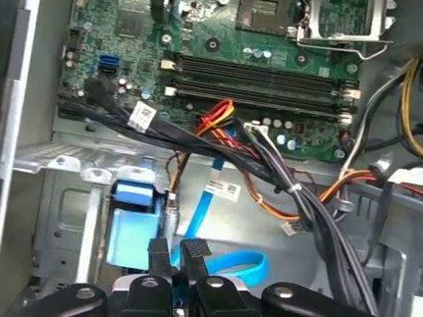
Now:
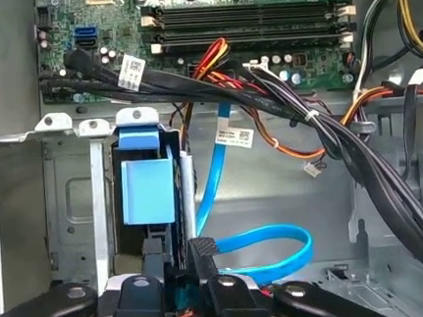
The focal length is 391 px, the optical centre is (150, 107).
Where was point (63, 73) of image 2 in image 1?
[81, 93]
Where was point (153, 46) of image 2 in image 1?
[167, 89]
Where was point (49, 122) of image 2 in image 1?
[61, 161]
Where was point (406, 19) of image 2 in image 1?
[404, 113]
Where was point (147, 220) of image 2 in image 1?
[127, 264]
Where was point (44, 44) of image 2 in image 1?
[69, 64]
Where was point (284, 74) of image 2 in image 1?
[281, 138]
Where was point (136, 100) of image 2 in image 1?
[141, 140]
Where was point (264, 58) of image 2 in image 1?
[266, 120]
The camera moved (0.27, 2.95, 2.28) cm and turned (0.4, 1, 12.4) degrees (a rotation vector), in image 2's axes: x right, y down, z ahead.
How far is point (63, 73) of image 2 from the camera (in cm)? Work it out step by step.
In image 1: (81, 93)
Lens distortion: small
Without the rotation = (81, 93) rotated by (-0.4, -1, -12.4) degrees = (73, 112)
Shift in y = 112 − 73 = 39 px
Pixels from centre = 112 − 107 = 5 px
Depth = (focal length × move down − pixels from centre × move ahead) / shift = (391 × 2.95 − 5 × 2.28) / 39 = (1153.45 − 11.4) / 39 = 1142.05 / 39 = 29.3 cm
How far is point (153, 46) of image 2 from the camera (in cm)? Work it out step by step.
In image 1: (167, 89)
Lens distortion: small
Without the rotation = (167, 89) rotated by (-0.4, -1, -12.4) degrees = (156, 89)
Shift in y = 89 − 46 = 43 px
Pixels from centre = 89 − 107 = -18 px
Depth = (focal length × move down − pixels from centre × move ahead) / shift = (391 × 2.95 − (-18) × 2.28) / 43 = (1153.45 − (-41.04)) / 43 = 1194.49 / 43 = 27.8 cm
